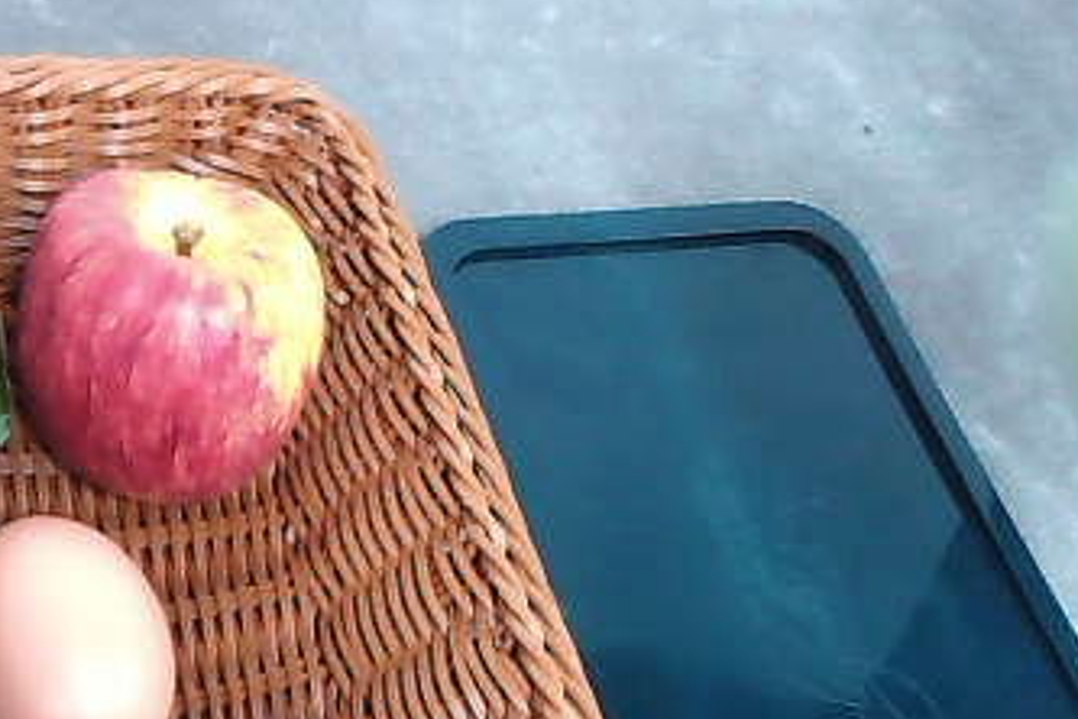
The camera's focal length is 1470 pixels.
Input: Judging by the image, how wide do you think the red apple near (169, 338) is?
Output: 6.6 centimetres
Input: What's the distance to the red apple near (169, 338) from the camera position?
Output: 31.1 centimetres
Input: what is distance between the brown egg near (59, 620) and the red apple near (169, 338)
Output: 6.3 centimetres
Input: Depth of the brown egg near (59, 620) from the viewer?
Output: 30.1 centimetres
